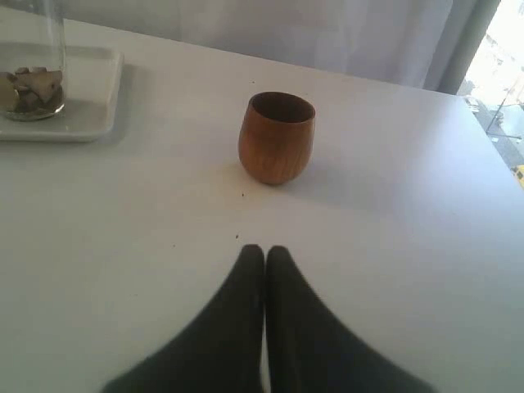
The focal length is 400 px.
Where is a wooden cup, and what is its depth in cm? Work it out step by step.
Position in the image: (275, 142)
Opposite edges: (269, 183), (282, 92)
Apparent span = sqrt((282 - 269)^2 + (183 - 92)^2) = 92 px
Actual span ≈ 9.5 cm
Distance = focal length * actual span / apparent span = 400 * 9.5 / 92 = 41.3 cm
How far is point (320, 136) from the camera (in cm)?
53.0
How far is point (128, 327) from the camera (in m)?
0.274
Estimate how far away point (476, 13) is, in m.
0.720
